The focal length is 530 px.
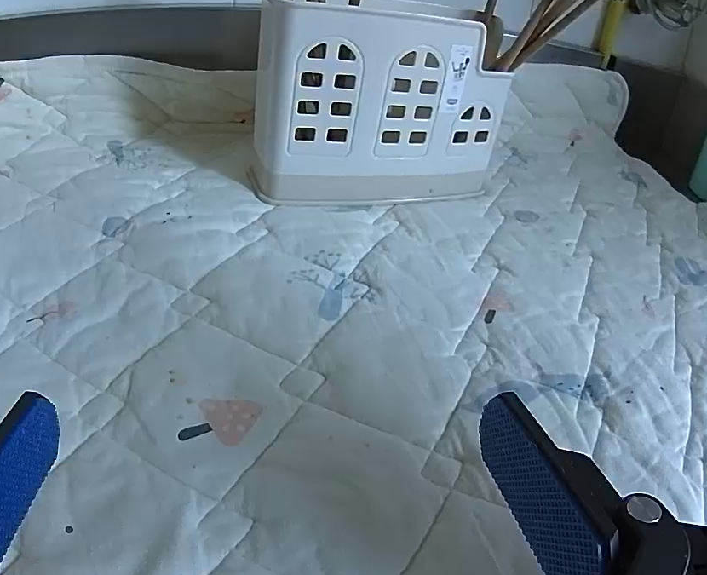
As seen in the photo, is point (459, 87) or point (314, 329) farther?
point (459, 87)

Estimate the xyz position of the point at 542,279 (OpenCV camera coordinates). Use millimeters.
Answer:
(129, -4, 341)

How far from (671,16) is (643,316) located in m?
0.430

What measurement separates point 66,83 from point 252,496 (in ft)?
1.230

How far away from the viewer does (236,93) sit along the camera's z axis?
425 mm

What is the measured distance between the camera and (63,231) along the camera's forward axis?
0.296 metres

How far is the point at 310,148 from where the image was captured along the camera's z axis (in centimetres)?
34.7

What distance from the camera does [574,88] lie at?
1.810 ft

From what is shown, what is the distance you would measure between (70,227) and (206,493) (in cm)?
20.7

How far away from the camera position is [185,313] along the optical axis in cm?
26.0

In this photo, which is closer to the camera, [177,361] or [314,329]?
[177,361]

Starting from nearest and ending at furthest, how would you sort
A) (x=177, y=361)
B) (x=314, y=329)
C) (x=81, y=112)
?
(x=177, y=361), (x=314, y=329), (x=81, y=112)

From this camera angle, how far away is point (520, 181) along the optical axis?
0.463 meters

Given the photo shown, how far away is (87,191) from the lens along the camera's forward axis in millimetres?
336

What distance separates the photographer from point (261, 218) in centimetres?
34.4

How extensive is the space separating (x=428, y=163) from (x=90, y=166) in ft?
0.859

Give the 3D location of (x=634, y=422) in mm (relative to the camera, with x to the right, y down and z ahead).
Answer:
(154, 74, 250)

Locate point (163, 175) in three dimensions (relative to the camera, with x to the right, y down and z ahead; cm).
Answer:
(-14.1, -8.3, 36.8)

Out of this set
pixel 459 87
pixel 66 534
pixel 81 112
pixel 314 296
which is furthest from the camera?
pixel 81 112

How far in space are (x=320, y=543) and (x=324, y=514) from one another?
0.013m

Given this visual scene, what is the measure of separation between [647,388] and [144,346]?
0.914ft

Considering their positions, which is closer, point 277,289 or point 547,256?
point 277,289

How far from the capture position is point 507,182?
0.458m
